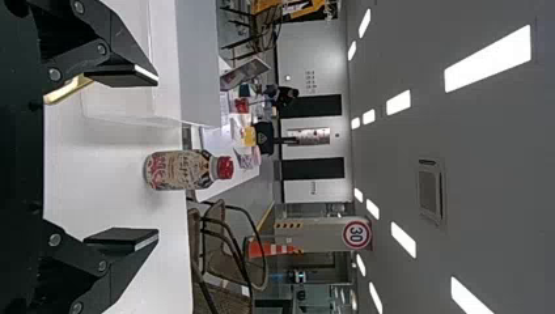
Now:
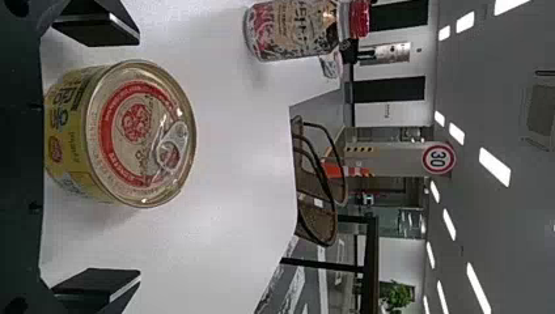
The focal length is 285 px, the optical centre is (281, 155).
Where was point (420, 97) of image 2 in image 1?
[341, 175]
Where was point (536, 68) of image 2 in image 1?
[419, 157]
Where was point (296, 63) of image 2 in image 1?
hidden
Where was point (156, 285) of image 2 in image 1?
out of view
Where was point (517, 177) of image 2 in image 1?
[421, 248]
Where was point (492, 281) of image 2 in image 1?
out of view
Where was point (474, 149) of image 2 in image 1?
[387, 223]
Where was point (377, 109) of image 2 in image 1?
[304, 186]
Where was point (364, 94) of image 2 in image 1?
[292, 172]
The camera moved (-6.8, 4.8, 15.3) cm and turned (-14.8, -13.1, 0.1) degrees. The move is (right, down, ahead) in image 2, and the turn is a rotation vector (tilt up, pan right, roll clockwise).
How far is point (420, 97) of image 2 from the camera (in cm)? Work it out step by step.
In image 1: (341, 175)
Lens distortion: small
Corrected for the turn = (341, 175) rotated by (14.8, 13.1, -0.1) degrees = (416, 99)
Parallax in x = 416 - 420 = -4 px, too small to triangulate
Depth by eye ≈ 773.3 cm
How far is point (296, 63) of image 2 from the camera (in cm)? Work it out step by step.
In image 1: hidden, so can't triangulate
Depth by eye ≈ 92.7 cm
